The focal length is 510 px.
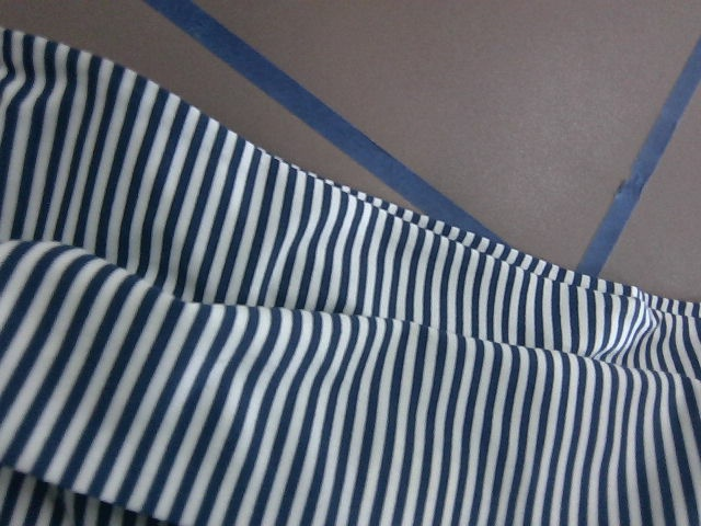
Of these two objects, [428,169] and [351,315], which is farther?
[428,169]

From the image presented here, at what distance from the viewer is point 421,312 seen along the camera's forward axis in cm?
17.6

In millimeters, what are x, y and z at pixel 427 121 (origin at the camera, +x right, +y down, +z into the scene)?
(28, -53, 187)

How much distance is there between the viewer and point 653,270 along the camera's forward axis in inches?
8.22

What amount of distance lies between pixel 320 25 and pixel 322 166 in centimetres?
5.0

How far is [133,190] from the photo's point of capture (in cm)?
14.7

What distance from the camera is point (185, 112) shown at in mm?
151

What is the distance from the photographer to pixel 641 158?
0.689ft

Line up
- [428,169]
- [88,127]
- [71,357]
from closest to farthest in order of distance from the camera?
[71,357], [88,127], [428,169]

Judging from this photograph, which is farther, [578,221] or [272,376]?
[578,221]

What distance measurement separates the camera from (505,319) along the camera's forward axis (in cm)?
18.7

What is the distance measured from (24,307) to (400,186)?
0.121 m

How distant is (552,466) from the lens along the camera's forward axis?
0.578 feet

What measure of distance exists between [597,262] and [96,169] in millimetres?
182

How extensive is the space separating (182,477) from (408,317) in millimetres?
84

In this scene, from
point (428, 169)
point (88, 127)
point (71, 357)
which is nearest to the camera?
point (71, 357)

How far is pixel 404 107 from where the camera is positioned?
185 mm

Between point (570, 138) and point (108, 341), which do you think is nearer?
point (108, 341)

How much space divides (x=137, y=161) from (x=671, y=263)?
0.208m

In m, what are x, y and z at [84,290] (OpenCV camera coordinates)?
(-0.066, 0.006, 0.126)

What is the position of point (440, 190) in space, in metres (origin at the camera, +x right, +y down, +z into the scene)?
(0.033, -0.028, 0.187)

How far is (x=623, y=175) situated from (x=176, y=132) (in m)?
0.172

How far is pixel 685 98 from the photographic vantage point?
218mm
